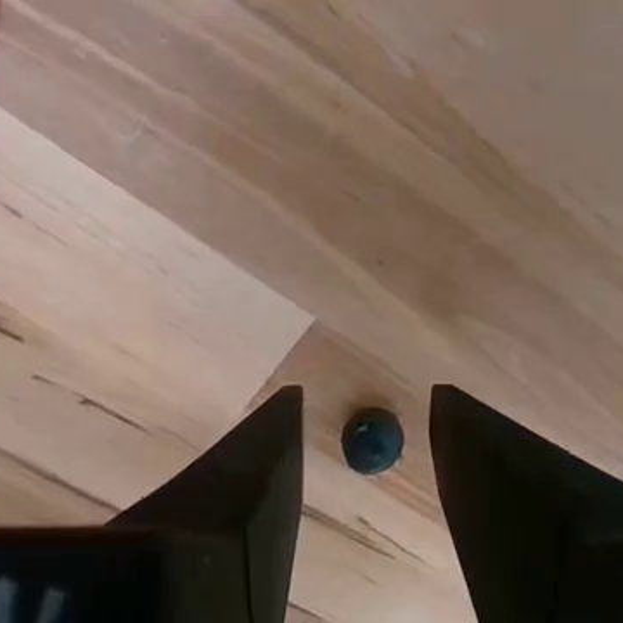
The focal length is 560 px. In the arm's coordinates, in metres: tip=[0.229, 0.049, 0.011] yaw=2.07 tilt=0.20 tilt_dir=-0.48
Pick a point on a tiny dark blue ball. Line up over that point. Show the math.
Tiny dark blue ball: pixel (372, 440)
Spot straight below the gripper: (383, 344)
Error right in the picture ≈ -0.001 m
Error up in the picture ≈ -0.020 m
Picture right, in the arm's axes = (cos(yaw), sin(yaw)) = (cos(2.07), sin(2.07)) = (-0.479, 0.878)
Picture up, in the arm's axes = (-sin(yaw), cos(yaw)) = (-0.878, -0.479)
Move = error right · picture right + error up · picture up = -0.001 · (-0.479, 0.878) + (-0.020) · (-0.878, -0.479) = (0.018, 0.009) m
Goal = tip + move = (0.229, 0.049) + (0.018, 0.009) = (0.247, 0.058) m
Length of the move = √(0.018² + 0.009²) = 0.02012 m
Lined up before the move (within 0.02 m)? 0.02012 ≥ 0.02, so no
